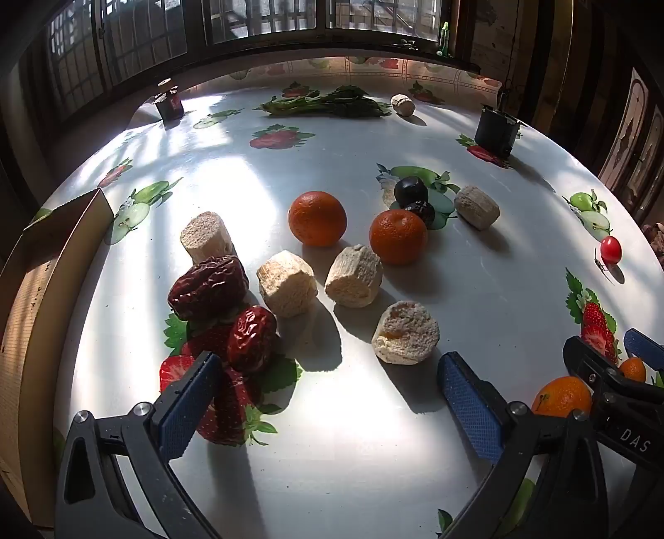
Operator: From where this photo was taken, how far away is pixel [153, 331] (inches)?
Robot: About 4.7in.
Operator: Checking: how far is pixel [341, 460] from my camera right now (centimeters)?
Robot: About 8.5cm.
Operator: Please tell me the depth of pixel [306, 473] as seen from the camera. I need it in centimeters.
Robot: About 8.2cm.
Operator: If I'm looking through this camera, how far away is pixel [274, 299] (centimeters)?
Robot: About 11.0cm.
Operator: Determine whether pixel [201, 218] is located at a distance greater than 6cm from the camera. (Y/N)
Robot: Y.
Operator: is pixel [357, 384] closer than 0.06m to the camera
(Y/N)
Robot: N.
